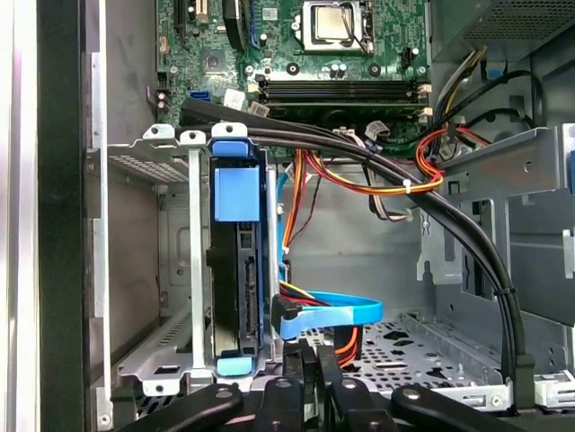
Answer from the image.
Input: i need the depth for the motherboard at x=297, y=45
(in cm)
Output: roughly 31.9 centimeters
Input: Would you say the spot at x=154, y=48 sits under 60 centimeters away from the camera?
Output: yep
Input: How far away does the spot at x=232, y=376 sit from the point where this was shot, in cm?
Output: roughly 16.9 centimeters
